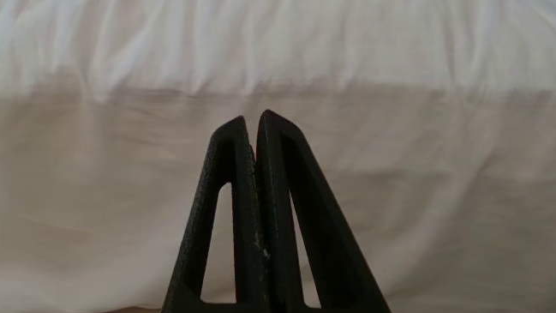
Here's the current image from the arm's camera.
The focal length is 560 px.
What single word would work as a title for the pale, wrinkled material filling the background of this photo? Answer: Fabric
How far back from the lens is point (87, 189)? Answer: ~39.2 centimeters
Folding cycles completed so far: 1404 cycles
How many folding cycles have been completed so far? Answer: So far, 1404 folding cycles have been completed.
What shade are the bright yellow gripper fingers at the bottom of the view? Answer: Black
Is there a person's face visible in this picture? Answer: No
Quick one: depth of the overhanging white sheet at (84, 185)? Answer: ~38.9 centimeters
